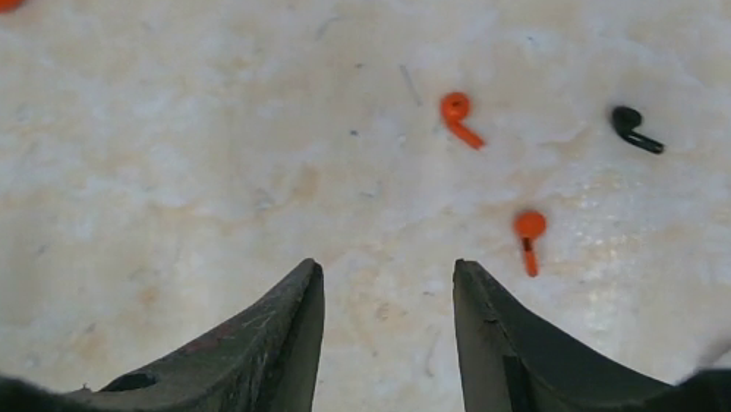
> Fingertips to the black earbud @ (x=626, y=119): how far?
18.3 cm
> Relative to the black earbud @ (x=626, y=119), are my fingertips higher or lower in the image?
lower
